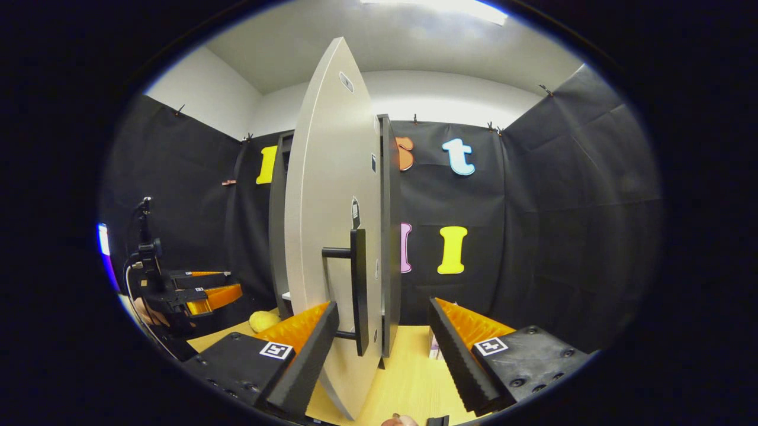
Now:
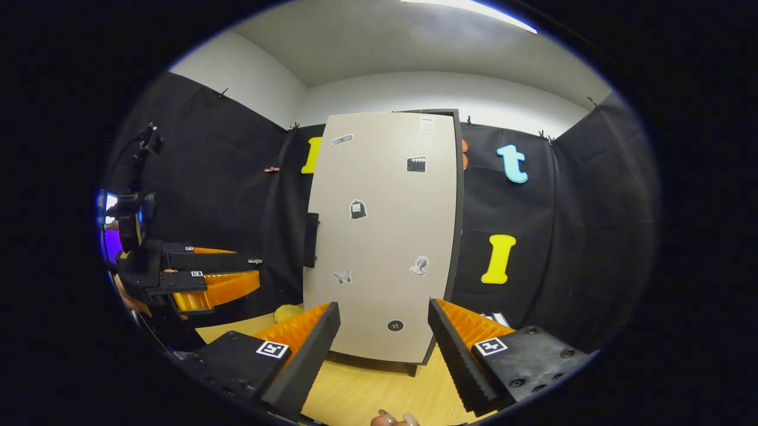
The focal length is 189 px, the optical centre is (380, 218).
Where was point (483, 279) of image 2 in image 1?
[439, 270]
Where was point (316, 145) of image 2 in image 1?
[269, 155]
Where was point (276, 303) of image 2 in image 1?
[250, 310]
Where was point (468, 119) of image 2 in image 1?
[414, 117]
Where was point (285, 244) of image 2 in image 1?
[249, 255]
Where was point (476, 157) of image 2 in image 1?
[421, 154]
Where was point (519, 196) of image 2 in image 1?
[468, 187]
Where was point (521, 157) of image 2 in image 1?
[468, 150]
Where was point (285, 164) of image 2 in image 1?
[240, 176]
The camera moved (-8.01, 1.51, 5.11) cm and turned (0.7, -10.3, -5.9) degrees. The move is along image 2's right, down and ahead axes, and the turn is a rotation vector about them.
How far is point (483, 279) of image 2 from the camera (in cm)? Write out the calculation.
In image 1: (439, 270)
Lens distortion: too large to triangulate
Depth by eye ≈ 84.9 cm
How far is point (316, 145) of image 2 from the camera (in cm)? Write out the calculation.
In image 1: (269, 155)
Lens distortion: too large to triangulate
Depth by eye ≈ 116.1 cm
